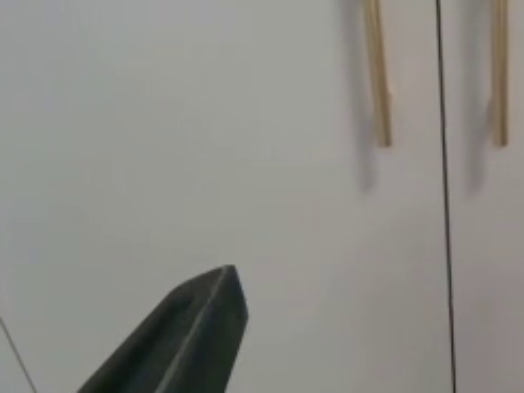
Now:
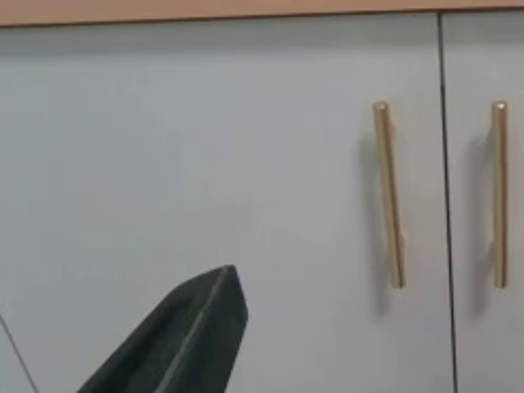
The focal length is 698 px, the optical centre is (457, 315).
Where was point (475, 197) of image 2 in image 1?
[471, 41]
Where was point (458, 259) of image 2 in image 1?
[452, 120]
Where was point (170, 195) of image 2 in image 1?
[128, 39]
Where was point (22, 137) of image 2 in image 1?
out of view
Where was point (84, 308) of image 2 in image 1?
[37, 183]
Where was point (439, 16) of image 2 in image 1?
out of view
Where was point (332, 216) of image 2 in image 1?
[311, 66]
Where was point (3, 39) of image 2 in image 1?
out of view
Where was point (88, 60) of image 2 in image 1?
out of view
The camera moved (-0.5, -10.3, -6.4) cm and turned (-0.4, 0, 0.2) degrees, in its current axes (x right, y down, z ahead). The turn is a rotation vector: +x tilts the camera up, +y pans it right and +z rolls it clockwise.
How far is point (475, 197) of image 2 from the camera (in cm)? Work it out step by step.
Same point in image 1: (471, 41)
Lens distortion: small
Corrected for the turn = (471, 41) rotated by (0.4, 0, -0.2) degrees = (470, 35)
Parallax in y = 35 - 197 = -162 px
Pixels from centre = 35 - 315 = -280 px
Depth = (focal length * move down - pixels from centre * move ahead) / parallax = (698 * (-10.3) - (-280) * (-6.4)) / (-162) = (-7189.4 - 1792) / (-162) = -8981.4 / (-162) = 55.4 cm
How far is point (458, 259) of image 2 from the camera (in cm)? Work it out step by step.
Same point in image 1: (452, 120)
Lens distortion: small
Corrected for the turn = (452, 120) rotated by (0.4, 0, -0.2) degrees = (451, 115)
Parallax in y = 115 - 259 = -144 px
Pixels from centre = 115 - 315 = -200 px
Depth = (focal length * move down - pixels from centre * move ahead) / parallax = (698 * (-10.3) - (-200) * (-6.4)) / (-144) = (-7189.4 - 1280) / (-144) = -8469.4 / (-144) = 58.8 cm
